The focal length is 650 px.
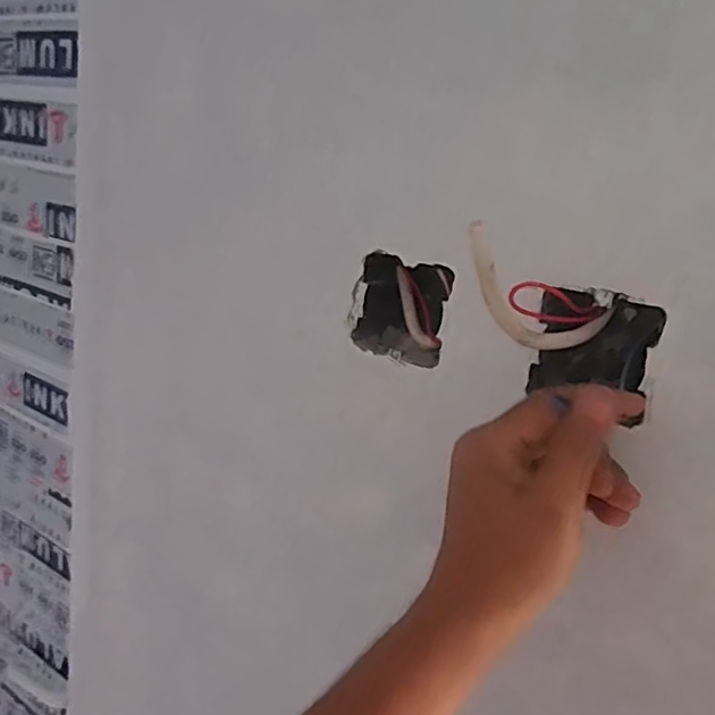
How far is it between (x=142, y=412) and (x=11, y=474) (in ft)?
1.215

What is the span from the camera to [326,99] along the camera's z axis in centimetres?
42.0

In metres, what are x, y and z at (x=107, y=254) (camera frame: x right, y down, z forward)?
(-0.223, -0.091, 0.581)

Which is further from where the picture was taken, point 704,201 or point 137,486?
point 137,486

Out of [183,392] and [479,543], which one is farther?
[183,392]

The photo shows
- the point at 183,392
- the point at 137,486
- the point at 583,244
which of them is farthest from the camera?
the point at 137,486

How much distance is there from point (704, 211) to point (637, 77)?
73 millimetres

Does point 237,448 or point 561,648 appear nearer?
point 561,648

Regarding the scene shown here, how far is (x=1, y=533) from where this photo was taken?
882 millimetres

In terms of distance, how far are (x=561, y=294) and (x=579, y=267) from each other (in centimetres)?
1.8

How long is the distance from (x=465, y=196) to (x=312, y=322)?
0.138 metres

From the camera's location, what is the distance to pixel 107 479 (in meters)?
0.610

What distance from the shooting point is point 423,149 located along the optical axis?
386mm

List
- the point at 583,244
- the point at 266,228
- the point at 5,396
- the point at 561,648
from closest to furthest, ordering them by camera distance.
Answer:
the point at 583,244 → the point at 561,648 → the point at 266,228 → the point at 5,396

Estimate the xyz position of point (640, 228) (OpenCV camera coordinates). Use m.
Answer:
(0.142, -0.065, 0.328)

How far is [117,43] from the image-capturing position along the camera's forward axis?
0.521m

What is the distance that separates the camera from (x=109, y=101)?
542 millimetres

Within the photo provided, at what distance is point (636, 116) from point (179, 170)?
13.09 inches

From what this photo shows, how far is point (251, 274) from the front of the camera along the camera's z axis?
1.578ft

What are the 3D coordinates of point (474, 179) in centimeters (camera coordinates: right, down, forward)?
(6.7, -10.1, 37.0)

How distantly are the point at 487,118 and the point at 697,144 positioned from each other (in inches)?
4.25

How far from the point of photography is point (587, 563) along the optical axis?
0.363 meters

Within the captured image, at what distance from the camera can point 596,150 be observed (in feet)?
1.094
